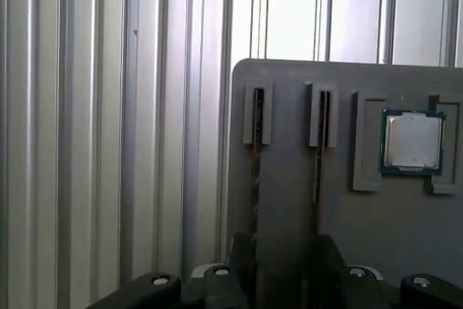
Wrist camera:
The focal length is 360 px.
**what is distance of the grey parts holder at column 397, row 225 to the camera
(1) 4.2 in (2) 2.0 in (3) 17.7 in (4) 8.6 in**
4

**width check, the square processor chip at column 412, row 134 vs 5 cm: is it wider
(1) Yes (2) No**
2

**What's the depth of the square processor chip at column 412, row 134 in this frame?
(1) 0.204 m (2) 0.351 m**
1

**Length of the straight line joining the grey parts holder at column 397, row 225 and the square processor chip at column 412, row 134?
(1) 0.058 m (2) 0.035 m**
1

